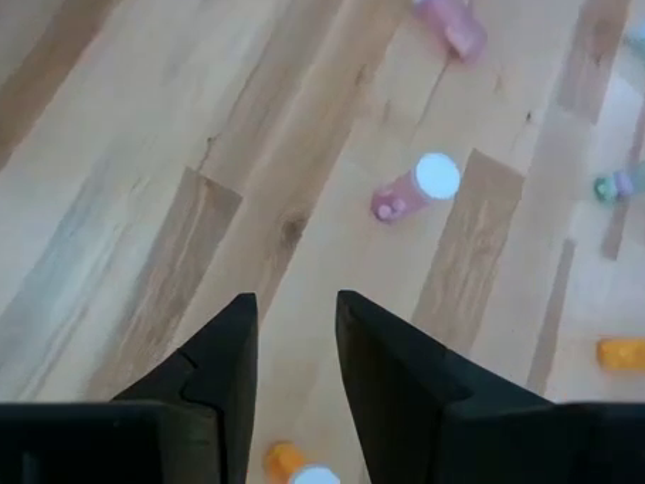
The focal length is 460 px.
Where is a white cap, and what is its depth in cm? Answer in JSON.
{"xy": [437, 176], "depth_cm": 24.8}
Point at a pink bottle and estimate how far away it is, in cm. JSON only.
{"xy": [440, 6], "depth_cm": 33.7}
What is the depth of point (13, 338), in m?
0.246
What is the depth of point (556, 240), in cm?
33.0
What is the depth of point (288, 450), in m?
0.256
